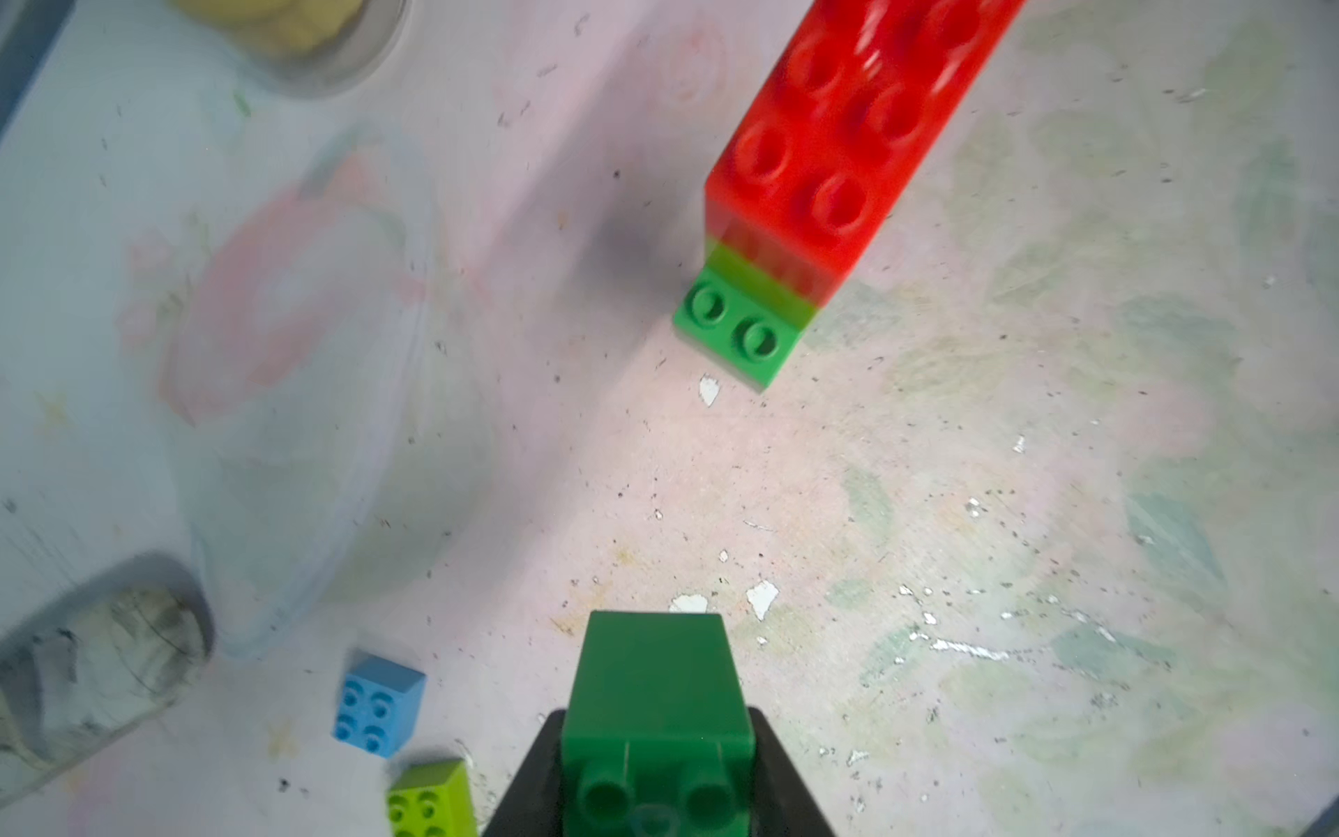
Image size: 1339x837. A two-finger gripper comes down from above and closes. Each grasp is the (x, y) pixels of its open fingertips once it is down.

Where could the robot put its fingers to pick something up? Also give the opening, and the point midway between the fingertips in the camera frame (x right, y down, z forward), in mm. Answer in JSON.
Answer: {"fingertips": [[339, 682], [434, 721]], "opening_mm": 53, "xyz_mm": [-134, 118, 234]}

